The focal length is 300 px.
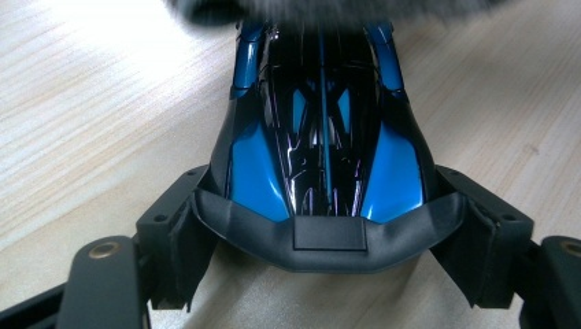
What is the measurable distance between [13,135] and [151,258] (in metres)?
0.113

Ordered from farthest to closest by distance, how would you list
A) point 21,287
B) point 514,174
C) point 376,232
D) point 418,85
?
point 418,85, point 514,174, point 21,287, point 376,232

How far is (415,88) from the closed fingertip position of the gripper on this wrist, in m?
0.070

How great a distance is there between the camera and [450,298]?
0.094 metres

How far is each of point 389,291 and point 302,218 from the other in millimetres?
50

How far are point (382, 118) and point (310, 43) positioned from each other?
0.032 metres

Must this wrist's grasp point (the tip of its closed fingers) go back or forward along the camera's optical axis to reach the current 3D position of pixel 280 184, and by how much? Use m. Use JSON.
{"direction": "back", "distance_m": 0.038}

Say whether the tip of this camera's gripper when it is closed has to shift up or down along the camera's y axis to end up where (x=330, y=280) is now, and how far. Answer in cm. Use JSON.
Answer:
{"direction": "down", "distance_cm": 3.0}

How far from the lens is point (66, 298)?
0.045 m

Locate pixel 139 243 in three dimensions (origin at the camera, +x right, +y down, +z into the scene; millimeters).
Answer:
(-32, 17, 62)

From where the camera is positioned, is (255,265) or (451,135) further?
(451,135)

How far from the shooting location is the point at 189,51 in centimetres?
15.1

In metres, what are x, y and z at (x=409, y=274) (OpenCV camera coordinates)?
(0.039, 0.036, 0.097)

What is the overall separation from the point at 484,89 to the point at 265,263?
0.128 metres

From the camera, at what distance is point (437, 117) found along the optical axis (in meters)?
0.130

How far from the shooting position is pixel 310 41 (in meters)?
0.092

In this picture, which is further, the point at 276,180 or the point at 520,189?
the point at 520,189

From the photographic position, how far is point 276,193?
7.4 cm

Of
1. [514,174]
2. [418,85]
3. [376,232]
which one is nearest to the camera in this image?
[376,232]

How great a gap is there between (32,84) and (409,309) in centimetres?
18.5

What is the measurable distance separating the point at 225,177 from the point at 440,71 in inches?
4.86

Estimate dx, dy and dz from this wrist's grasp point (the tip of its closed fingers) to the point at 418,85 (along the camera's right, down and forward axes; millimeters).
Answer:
(51, -45, 27)

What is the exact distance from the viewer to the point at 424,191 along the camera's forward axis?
74mm

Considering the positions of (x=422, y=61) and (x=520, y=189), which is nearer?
(x=520, y=189)

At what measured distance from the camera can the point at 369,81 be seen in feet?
0.288

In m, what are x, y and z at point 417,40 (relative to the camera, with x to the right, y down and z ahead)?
(0.067, -0.066, 0.157)

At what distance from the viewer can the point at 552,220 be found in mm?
107
